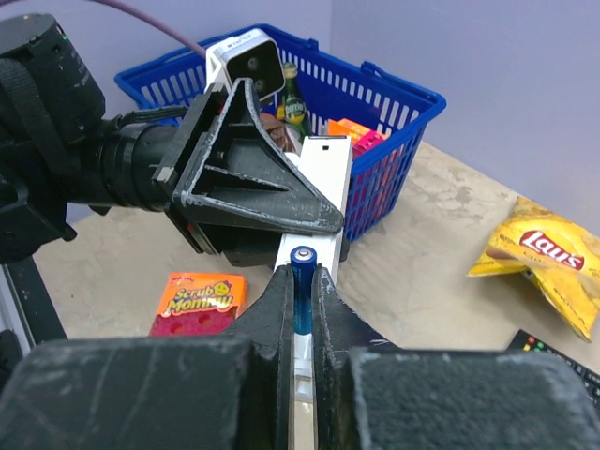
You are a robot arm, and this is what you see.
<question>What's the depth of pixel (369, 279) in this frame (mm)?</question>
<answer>approximately 536mm</answer>
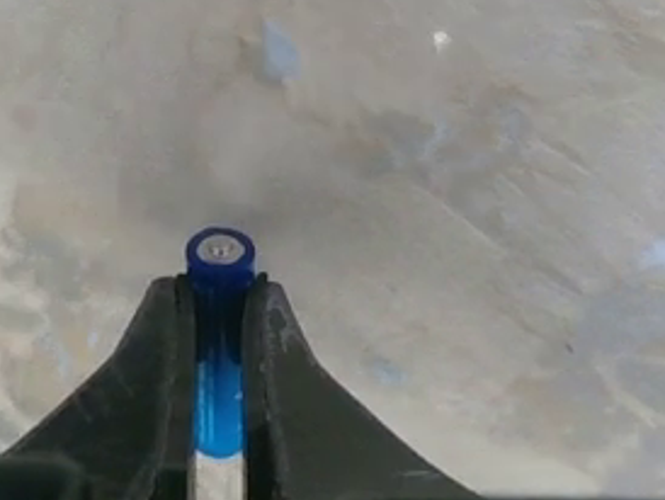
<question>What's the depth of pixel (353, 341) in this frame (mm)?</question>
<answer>approximately 180mm</answer>
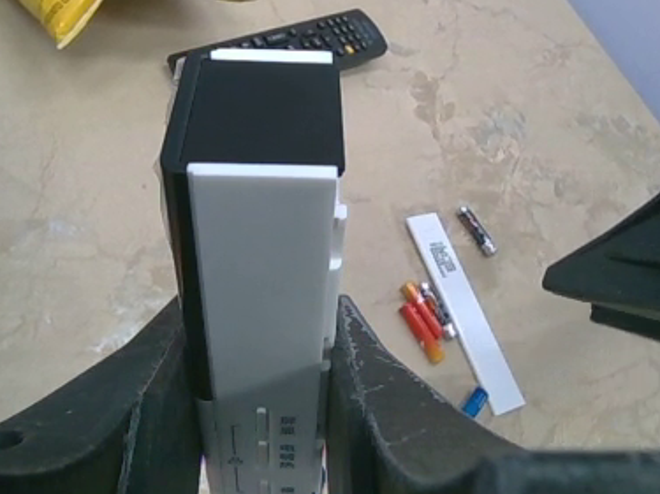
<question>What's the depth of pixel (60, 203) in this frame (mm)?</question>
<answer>approximately 407mm</answer>
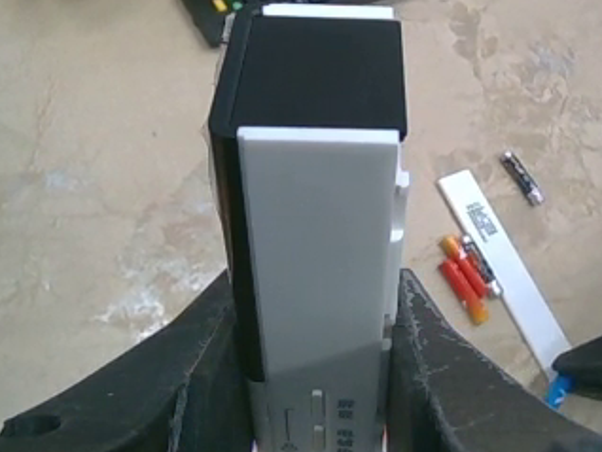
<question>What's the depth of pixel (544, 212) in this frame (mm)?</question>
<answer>approximately 510mm</answer>
